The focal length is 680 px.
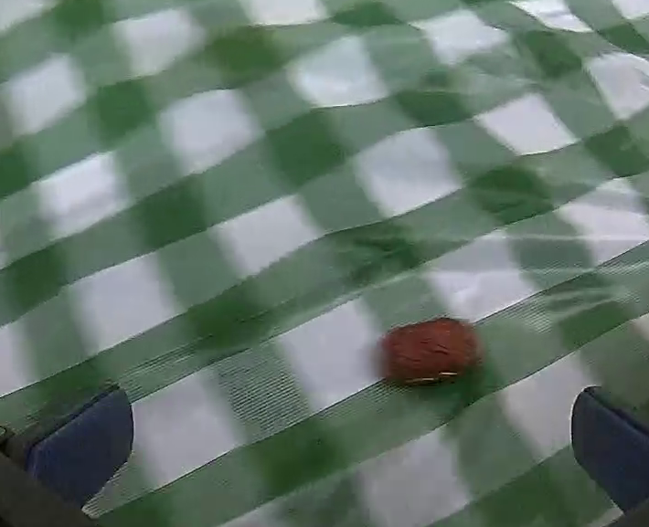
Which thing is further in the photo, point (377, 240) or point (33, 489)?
point (377, 240)

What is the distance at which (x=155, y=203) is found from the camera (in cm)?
27.4

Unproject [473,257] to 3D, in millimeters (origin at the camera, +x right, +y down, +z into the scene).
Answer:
(57, -2, 254)

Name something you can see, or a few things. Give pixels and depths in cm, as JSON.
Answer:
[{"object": "dark red wrinkled fruit", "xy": [430, 353], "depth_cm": 22.6}]

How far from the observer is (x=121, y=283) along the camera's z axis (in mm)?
256

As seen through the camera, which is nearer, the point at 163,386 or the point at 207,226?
the point at 163,386

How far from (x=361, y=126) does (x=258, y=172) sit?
0.049m

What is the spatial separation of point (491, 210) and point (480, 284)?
3.4cm

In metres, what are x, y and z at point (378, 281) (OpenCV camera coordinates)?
(0.020, 0.007, 0.251)

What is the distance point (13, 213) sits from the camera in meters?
0.275

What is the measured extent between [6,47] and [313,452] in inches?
9.34

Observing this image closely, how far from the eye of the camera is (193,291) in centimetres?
25.2

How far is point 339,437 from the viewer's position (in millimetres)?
221

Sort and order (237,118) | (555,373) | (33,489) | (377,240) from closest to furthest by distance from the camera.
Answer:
(33,489) < (555,373) < (377,240) < (237,118)

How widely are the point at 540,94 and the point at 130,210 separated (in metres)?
0.187

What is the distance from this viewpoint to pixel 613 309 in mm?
238

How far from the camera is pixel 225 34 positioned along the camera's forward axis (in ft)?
0.993

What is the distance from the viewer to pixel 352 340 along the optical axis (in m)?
0.240
